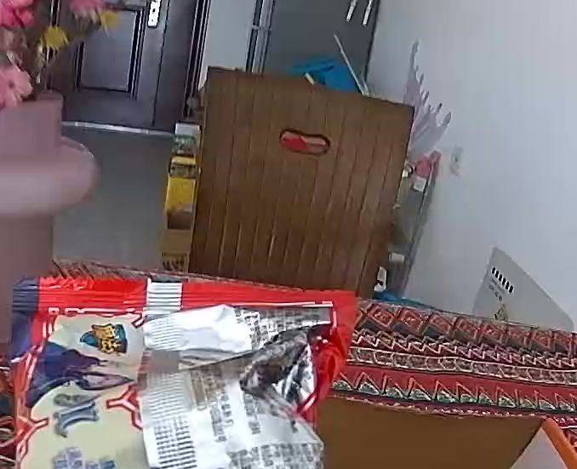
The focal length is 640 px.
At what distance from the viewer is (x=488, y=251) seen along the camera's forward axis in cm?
168.9

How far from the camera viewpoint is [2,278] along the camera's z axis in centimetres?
43.8

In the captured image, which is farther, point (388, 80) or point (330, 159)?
point (388, 80)

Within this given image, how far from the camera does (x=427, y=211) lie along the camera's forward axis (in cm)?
214.8

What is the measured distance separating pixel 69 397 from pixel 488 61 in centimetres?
190.8

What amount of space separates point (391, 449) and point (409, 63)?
2.315 metres

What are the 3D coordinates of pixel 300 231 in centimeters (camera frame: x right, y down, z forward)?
(2.4, -0.5, 123.4)

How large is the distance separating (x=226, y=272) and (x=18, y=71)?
0.909 m

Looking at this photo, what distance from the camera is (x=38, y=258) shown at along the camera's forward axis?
0.455 meters

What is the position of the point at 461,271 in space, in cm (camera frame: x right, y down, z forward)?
(51.2, 9.8, 182.7)

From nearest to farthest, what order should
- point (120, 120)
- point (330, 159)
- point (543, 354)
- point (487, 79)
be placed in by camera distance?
point (543, 354) < point (330, 159) < point (487, 79) < point (120, 120)

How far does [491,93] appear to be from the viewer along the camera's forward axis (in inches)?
70.51

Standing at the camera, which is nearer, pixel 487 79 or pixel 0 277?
pixel 0 277

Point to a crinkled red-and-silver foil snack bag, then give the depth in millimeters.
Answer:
(176, 448), 122 millimeters

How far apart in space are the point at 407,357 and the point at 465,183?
4.542 feet

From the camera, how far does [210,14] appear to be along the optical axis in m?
4.516

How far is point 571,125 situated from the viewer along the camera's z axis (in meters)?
1.369

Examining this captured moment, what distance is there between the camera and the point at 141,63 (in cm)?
453.7
